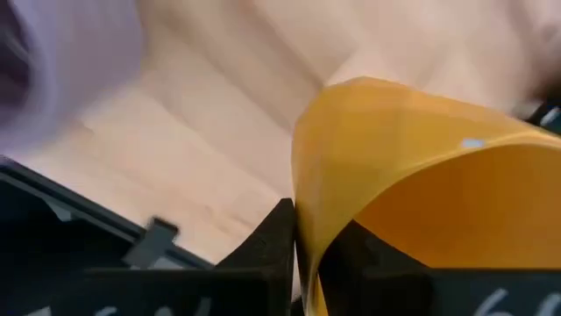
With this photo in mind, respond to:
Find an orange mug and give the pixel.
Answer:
(422, 175)

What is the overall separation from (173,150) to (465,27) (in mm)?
247

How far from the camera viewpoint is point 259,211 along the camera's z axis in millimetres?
271

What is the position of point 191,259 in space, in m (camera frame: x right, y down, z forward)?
(-0.088, 0.098, 0.282)

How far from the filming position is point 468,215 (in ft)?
0.411

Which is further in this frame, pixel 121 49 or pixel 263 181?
pixel 263 181

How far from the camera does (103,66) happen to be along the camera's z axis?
18.9cm

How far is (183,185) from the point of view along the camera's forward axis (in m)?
0.243

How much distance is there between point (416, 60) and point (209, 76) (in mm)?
161

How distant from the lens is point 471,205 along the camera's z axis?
124mm

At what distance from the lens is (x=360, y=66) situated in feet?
0.717

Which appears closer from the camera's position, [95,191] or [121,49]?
[121,49]

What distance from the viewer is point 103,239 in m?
0.253

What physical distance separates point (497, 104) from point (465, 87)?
1.64 inches

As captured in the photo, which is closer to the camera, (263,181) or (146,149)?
(146,149)

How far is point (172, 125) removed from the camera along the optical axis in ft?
0.709

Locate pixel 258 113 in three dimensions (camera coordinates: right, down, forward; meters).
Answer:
(-0.017, -0.036, 0.222)

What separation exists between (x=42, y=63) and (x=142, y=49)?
62 millimetres
